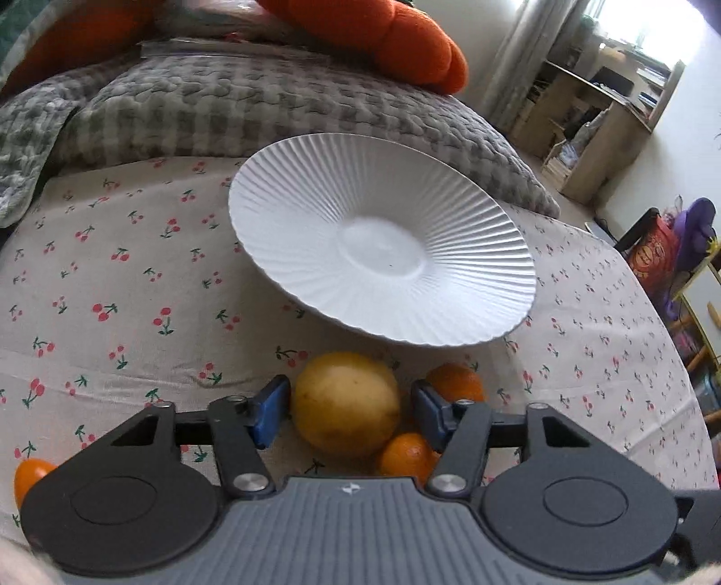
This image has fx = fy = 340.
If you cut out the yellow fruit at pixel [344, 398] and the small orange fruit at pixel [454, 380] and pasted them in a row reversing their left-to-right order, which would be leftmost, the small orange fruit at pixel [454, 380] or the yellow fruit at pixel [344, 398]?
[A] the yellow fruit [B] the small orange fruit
B
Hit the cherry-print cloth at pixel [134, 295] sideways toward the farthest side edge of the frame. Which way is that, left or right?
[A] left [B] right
B
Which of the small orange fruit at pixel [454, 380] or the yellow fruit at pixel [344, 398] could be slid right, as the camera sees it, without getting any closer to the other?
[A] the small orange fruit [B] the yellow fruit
A
